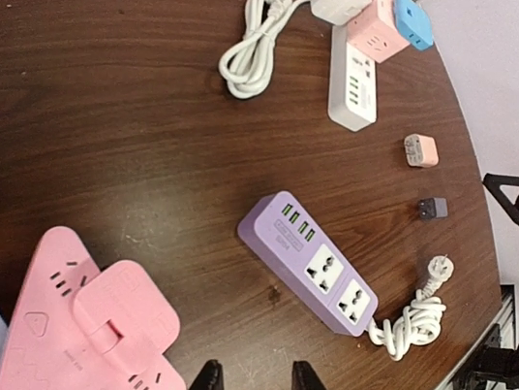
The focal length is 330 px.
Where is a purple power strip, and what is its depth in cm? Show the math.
Location: (309, 259)
Edge pixels: (290, 287), (333, 244)
Span in pixels = sqrt((333 - 290)^2 + (287 - 244)^2) = 61 px
Actual span ≈ 5.5 cm
Depth = focal length * actual span / span in pixels = 330 * 5.5 / 61 = 29.8 cm
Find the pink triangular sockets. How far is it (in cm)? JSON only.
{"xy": [82, 342], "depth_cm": 17.8}
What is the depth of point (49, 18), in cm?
22.4
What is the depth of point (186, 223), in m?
0.261
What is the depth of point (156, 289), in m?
0.206
